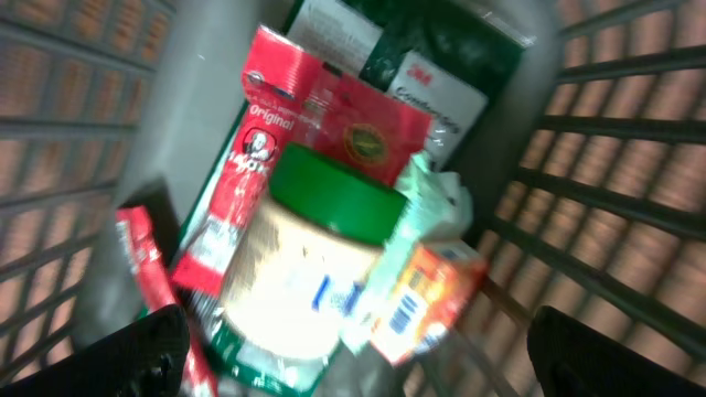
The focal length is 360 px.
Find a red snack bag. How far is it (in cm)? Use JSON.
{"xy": [134, 224], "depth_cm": 22.3}
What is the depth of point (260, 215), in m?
0.17
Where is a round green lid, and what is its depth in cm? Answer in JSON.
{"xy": [342, 200], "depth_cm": 16.0}
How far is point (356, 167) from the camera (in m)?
0.21
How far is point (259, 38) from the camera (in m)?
0.20
